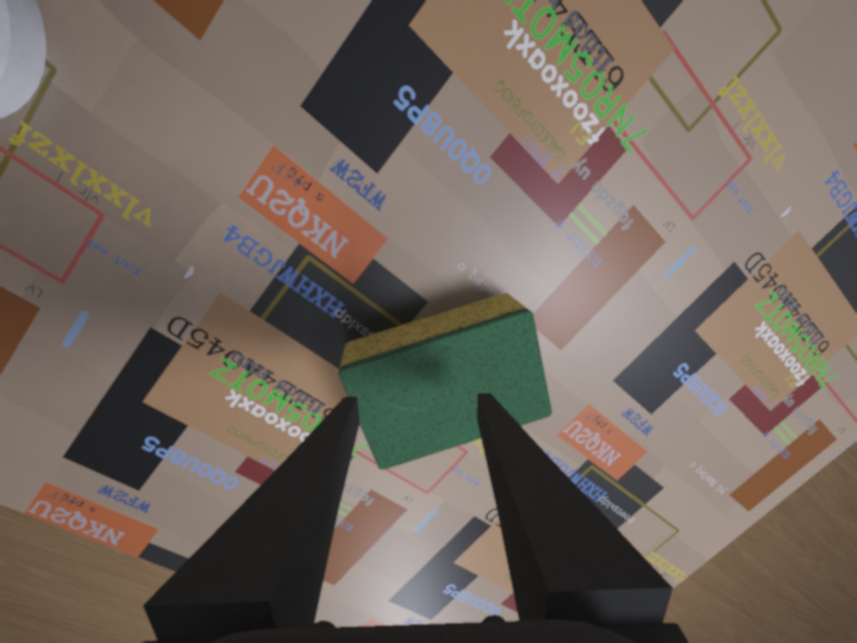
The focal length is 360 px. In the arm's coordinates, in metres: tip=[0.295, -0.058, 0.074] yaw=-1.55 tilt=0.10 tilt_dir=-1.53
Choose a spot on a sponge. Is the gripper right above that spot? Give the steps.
Sponge: at (444, 378)
Where the gripper would land: (413, 383)
Offset right in the picture ≈ 0.018 m
Offset up in the picture ≈ 0.002 m
Picture right, in the arm's axes = (cos(yaw), sin(yaw)) = (cos(-1.55), sin(-1.55)) = (0.021, -1.000)
Picture up, in the arm's axes = (-sin(yaw), cos(yaw)) = (1.000, 0.021)
Move = offset right × picture right + offset up × picture up = 0.018 × (0.021, -1.000) + 0.002 × (1.000, 0.021) = (0.002, -0.018) m
New position = tip + move = (0.295, -0.058) + (0.002, -0.018) = (0.297, -0.076) m
Length of the move = √(0.002² + (-0.018)²) = 0.018 m
Lined up (within 0.02 m)? 0.018 < 0.02, so yes
